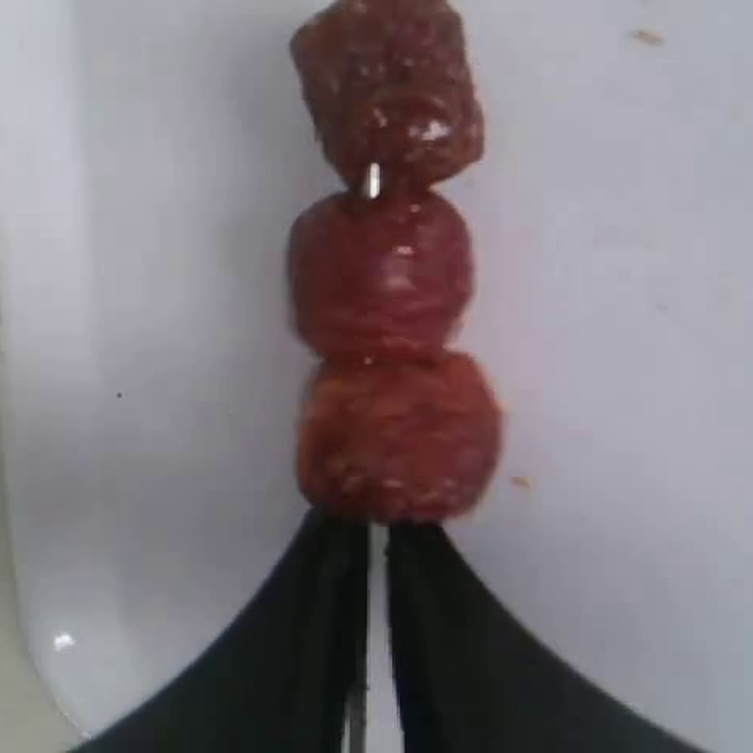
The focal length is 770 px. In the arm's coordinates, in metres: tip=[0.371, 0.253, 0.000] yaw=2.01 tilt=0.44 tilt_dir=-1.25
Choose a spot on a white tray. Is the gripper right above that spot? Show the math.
White tray: pixel (665, 204)
Spot straight below the gripper: (409, 517)
Gap right in the image ≈ 0.034 m
Gap up in the image ≈ 0.056 m
Image right, in the arm's axes = (cos(yaw), sin(yaw)) = (cos(2.01), sin(2.01)) = (-0.425, 0.905)
Image up, in the arm's axes = (-sin(yaw), cos(yaw)) = (-0.905, -0.425)
Move = gap right × image right + gap up × image up = 0.034 × (-0.425, 0.905) + 0.056 × (-0.905, -0.425) = (-0.065, 0.007) m
Goal = tip + move = (0.371, 0.253) + (-0.065, 0.007) = (0.306, 0.260) m
Length of the move = √((-0.065)² + 0.007²) = 0.065 m
Lined up (within 0.02 m)? 0.065 ≥ 0.02, so no
